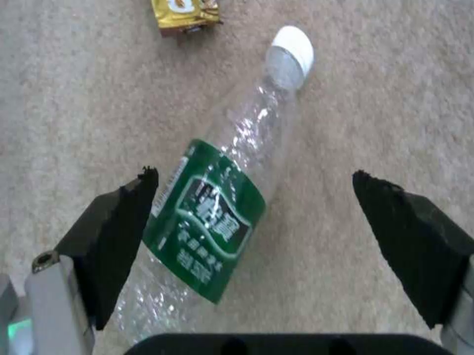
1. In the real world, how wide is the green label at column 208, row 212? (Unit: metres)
0.052m
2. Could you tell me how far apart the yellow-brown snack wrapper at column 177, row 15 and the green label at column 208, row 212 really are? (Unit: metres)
0.132m
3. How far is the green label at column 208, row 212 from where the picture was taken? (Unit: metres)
0.127m
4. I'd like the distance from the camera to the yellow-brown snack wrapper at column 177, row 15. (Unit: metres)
0.190m
